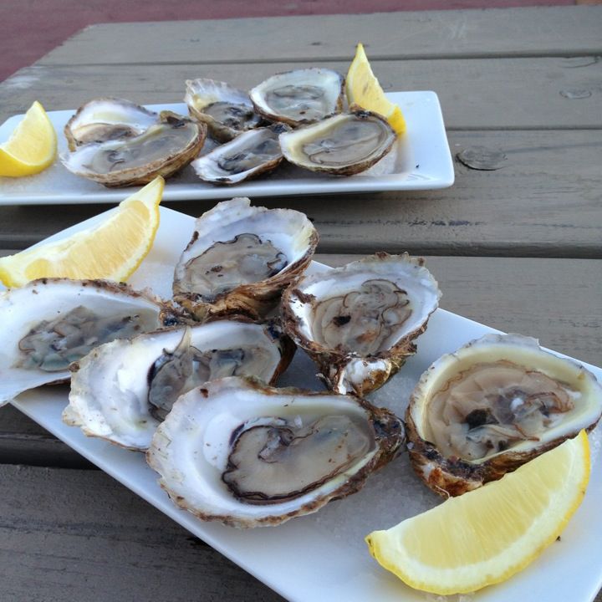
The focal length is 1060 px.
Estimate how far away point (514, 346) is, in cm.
38.8
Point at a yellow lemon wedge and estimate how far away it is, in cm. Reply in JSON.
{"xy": [488, 526], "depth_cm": 31.6}
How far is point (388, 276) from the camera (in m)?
0.440
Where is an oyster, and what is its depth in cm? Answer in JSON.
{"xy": [267, 450], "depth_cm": 37.2}
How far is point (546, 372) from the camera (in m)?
0.383
